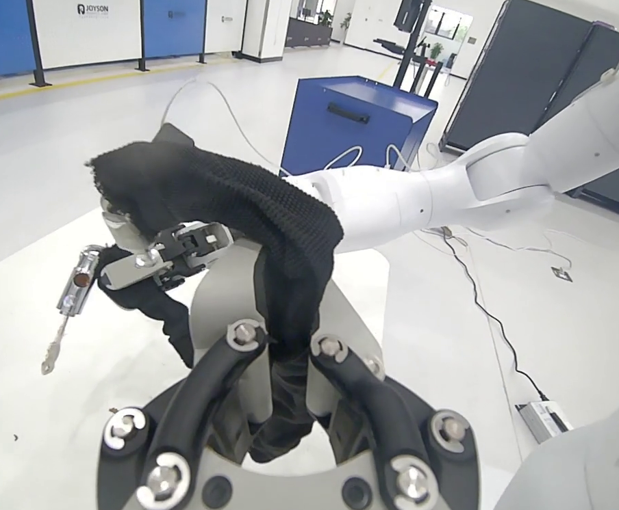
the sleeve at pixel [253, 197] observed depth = 0.11 m.
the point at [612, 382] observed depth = 1.54 m.
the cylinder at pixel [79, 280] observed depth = 0.23 m.
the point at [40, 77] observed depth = 2.64 m.
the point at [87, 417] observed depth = 0.33 m.
